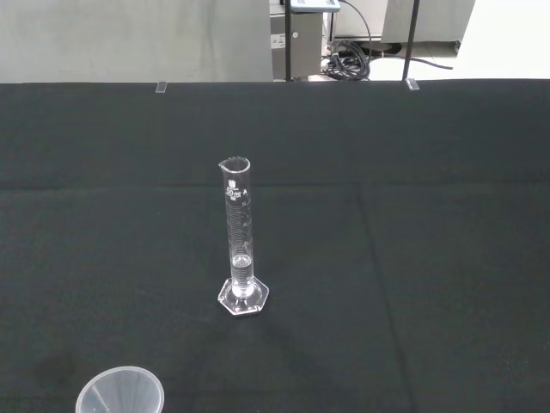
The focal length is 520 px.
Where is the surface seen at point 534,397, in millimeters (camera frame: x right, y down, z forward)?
(264, 196, 544)

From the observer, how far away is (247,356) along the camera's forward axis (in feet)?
1.889

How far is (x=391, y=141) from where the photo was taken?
2.958 ft

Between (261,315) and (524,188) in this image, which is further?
(524,188)

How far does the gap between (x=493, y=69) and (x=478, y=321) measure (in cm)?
137.4

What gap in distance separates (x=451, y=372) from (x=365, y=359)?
91mm

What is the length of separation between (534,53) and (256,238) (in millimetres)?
1290

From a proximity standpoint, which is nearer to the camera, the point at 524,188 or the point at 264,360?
the point at 264,360

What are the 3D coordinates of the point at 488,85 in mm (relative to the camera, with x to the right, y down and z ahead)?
(421, -243, 1057)

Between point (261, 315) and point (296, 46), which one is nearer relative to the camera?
point (261, 315)

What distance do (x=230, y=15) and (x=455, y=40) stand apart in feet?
4.692

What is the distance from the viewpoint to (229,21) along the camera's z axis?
1582mm

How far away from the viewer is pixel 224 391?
545 millimetres

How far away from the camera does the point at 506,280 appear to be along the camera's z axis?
0.665m

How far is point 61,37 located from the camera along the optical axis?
61.48 inches

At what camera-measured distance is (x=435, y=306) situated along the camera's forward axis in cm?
63.1

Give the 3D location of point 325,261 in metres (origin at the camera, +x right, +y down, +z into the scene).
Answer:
(0.062, 0.072, 0.685)

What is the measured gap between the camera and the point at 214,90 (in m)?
1.029

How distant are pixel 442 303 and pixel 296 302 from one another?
0.175m

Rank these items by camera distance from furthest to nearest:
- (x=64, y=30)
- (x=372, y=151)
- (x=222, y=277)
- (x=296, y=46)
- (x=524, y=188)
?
(x=296, y=46) → (x=64, y=30) → (x=372, y=151) → (x=524, y=188) → (x=222, y=277)

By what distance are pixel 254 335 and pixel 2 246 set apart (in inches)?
14.37

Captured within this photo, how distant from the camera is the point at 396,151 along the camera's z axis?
34.62 inches

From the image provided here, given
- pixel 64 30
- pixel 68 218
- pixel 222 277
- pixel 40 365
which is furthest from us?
pixel 64 30
